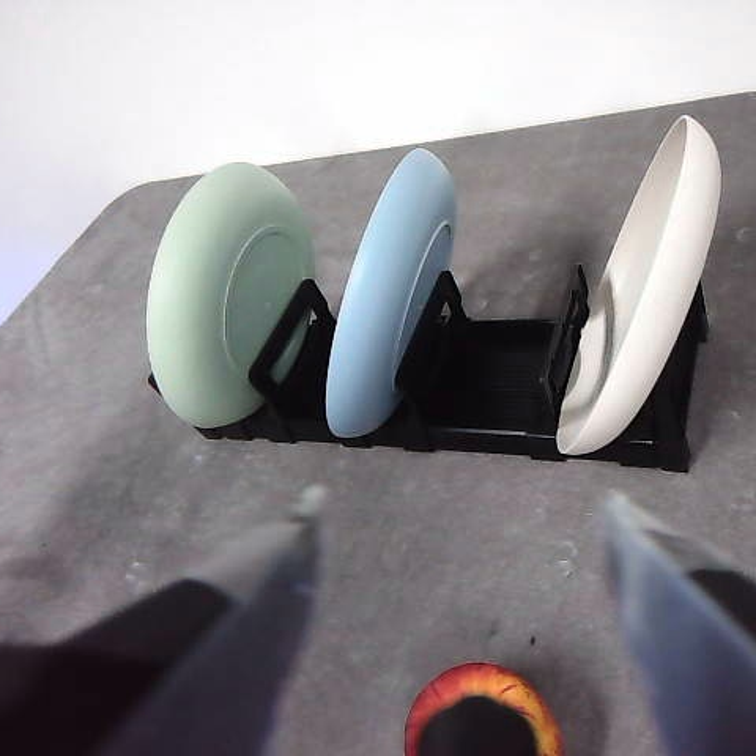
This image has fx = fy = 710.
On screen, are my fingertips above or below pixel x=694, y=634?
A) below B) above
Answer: B
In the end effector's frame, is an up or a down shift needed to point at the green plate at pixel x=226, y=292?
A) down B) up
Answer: A
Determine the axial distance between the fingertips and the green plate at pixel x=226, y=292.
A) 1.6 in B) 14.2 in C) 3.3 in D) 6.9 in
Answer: B
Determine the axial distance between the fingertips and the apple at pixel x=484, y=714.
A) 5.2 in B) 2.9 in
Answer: A
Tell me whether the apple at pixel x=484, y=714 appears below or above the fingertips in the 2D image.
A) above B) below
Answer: B
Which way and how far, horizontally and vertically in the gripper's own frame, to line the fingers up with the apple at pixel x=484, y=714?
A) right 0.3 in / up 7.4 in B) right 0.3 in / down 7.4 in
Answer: B
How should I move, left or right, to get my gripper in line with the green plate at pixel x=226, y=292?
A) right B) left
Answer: B
